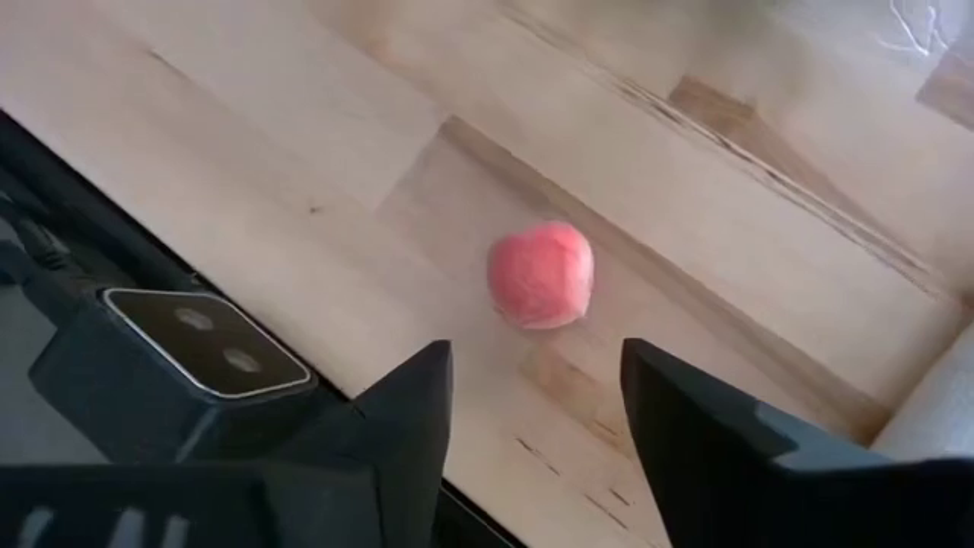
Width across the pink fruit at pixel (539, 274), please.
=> 2.9 centimeters
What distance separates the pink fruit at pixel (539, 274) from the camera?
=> 13.0 centimeters
